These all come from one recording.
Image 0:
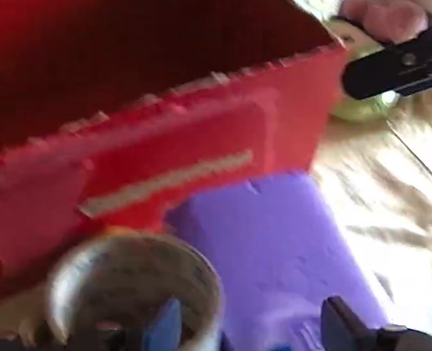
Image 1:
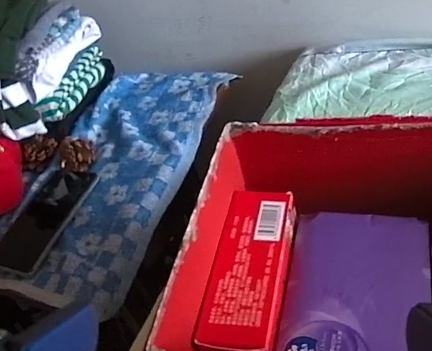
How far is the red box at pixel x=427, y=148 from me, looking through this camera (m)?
0.305 metres
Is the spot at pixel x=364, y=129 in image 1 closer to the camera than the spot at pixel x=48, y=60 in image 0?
yep
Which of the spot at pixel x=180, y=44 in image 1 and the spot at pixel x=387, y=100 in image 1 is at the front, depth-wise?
the spot at pixel x=387, y=100 in image 1
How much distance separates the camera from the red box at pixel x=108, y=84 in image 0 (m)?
0.440 metres
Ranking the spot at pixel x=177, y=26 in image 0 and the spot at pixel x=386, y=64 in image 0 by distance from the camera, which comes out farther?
the spot at pixel x=177, y=26 in image 0
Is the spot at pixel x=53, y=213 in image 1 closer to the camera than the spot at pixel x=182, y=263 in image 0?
nope
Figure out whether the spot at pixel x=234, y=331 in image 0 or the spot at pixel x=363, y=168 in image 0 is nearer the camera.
the spot at pixel x=234, y=331 in image 0
